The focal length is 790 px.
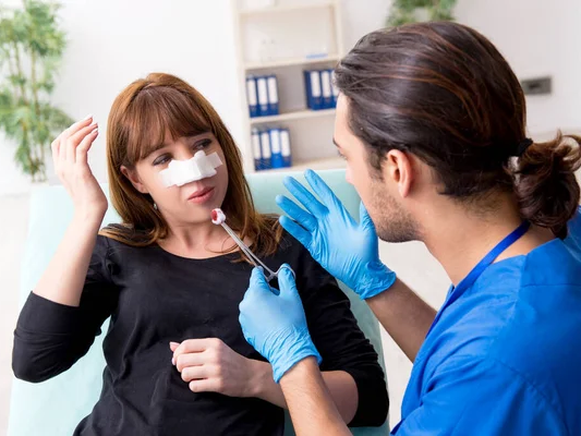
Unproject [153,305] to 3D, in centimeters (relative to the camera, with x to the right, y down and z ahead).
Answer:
(-25, 16, 143)

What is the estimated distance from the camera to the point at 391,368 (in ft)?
8.59

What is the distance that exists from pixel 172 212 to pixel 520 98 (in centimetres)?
74

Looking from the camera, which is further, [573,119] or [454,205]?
[573,119]

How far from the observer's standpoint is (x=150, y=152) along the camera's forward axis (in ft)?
4.89

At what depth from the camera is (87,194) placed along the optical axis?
1.41m

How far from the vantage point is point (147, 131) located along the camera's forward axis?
1.48 m

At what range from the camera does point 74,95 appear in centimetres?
488

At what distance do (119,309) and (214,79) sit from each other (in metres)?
3.68

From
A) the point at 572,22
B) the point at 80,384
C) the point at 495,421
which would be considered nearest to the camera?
the point at 495,421

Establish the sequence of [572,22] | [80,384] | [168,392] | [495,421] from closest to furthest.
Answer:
1. [495,421]
2. [168,392]
3. [80,384]
4. [572,22]

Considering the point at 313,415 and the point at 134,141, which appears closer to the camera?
the point at 313,415

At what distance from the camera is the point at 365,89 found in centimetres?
105

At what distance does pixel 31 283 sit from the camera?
5.59 feet

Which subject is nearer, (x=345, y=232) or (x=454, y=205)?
(x=454, y=205)

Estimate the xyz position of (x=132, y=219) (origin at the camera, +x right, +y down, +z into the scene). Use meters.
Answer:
(-0.32, 0.00, 1.61)

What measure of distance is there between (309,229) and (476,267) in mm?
461

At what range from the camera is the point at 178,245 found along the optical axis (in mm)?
1546

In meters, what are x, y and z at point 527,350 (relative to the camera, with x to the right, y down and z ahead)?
(0.28, 0.16, 0.94)

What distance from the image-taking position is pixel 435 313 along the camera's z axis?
1.40 m

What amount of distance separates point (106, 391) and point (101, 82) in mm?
3696

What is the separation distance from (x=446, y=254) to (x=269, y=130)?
3818 millimetres

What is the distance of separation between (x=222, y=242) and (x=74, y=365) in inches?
16.8
